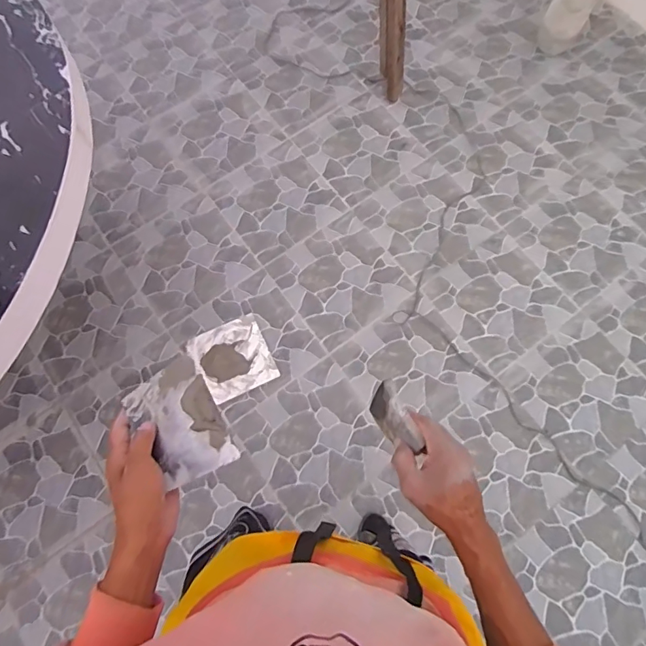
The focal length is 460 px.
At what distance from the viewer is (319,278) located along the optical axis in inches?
62.98

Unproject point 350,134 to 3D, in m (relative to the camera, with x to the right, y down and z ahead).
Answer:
(0.103, -0.718, 1.756)

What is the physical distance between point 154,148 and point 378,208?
87.5cm

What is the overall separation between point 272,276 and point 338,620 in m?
1.320

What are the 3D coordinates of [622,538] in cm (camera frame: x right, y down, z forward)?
(88.3, 63.5, 135.9)

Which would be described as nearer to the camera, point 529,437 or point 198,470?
point 198,470

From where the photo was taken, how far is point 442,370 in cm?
151.2

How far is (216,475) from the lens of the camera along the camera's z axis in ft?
4.564

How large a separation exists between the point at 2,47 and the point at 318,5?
4.517 feet

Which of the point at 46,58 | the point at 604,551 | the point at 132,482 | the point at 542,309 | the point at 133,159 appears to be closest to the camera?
the point at 132,482

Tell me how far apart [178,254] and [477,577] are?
1406 millimetres

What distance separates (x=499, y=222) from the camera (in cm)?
163.9

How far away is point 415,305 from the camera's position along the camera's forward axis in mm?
1556

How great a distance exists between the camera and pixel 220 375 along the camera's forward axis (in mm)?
1457

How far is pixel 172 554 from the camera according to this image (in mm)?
1292

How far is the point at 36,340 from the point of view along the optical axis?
56.47 inches

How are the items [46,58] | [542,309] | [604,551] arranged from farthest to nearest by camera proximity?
[542,309], [604,551], [46,58]

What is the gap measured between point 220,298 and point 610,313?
4.290ft

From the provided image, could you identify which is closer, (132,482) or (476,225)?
(132,482)

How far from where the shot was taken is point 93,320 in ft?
4.940

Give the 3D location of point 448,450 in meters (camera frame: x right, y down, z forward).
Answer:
(0.130, 0.132, 0.480)

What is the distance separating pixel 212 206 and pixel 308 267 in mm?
416
